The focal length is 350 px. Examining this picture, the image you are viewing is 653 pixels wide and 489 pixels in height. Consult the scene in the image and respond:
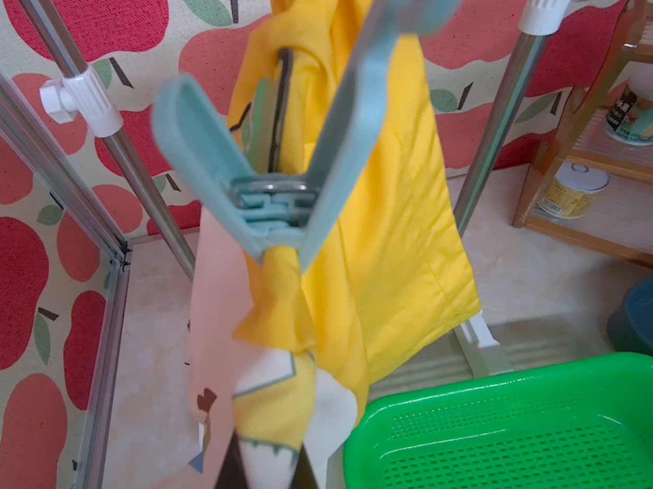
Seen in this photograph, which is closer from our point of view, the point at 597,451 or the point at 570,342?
the point at 597,451

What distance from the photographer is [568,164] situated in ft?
2.01

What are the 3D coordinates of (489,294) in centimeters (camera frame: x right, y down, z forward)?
(23.6, 6.7, 59.0)

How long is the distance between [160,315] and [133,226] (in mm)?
191

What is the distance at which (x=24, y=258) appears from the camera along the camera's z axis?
42.5 centimetres

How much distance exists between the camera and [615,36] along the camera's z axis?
440 mm

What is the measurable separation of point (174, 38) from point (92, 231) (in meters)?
0.36

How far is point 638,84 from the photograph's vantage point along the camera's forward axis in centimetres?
49.2

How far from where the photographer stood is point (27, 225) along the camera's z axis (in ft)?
1.43

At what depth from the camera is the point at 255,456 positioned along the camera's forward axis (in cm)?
6.5

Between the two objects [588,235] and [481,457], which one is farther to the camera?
[588,235]

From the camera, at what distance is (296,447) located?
0.226 feet

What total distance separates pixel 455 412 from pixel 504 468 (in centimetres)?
9.3

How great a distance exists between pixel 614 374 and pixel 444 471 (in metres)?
0.21

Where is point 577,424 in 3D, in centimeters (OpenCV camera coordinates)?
(29.3, 20.1, 50.1)

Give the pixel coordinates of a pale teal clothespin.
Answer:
(258, 197)

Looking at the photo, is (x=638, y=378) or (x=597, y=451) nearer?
(x=638, y=378)

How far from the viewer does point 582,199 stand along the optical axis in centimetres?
60.9
